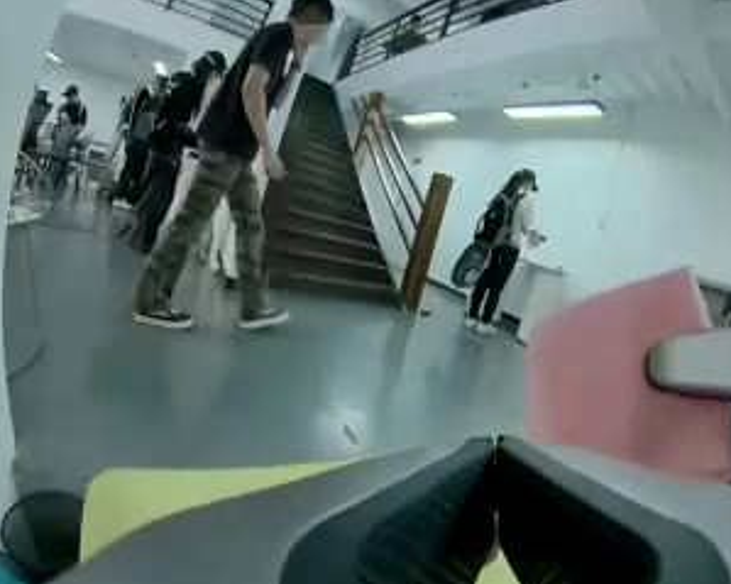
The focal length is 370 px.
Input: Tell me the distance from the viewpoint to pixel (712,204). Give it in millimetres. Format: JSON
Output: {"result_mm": 2028}
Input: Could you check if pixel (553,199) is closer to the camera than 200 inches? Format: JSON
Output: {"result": true}
